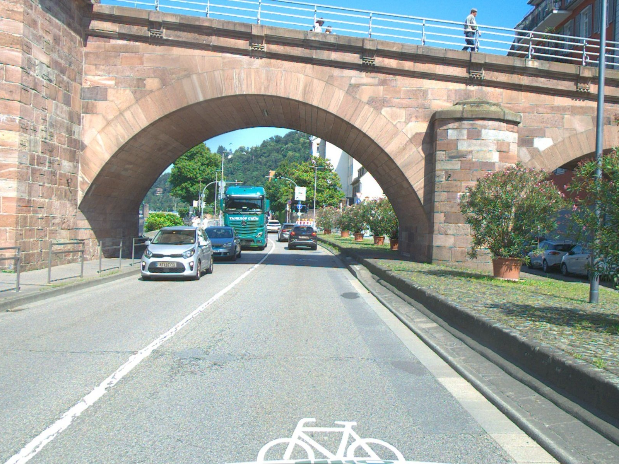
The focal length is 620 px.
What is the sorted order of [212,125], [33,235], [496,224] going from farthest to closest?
[212,125], [33,235], [496,224]

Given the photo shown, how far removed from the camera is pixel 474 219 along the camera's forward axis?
15908 mm

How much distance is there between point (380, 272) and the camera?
1804 centimetres

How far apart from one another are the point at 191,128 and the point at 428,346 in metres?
17.8

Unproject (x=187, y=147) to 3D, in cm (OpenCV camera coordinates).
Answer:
(-527, -348, 2693)

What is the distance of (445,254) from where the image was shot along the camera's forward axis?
1985cm

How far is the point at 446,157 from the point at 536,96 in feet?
12.5

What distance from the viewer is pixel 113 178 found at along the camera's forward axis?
73.3 feet

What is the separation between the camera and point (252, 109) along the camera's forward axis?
76.4 ft

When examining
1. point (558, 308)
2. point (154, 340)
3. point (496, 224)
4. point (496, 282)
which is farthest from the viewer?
point (496, 224)

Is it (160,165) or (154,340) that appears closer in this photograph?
(154,340)

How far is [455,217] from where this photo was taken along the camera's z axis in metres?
19.7

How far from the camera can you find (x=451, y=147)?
19.8 m

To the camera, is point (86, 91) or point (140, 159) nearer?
point (86, 91)

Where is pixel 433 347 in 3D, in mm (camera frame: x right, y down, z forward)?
(1637, 1444, 8233)

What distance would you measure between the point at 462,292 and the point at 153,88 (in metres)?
13.5

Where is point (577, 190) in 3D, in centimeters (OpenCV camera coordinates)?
(333, -50, 777)

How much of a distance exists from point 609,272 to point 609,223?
0.71 m

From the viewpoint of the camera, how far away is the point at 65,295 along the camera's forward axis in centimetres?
1359

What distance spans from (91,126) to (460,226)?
12464mm

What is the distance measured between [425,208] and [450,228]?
130cm

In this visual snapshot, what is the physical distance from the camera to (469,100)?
65.3ft

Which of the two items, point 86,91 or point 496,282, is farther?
point 86,91
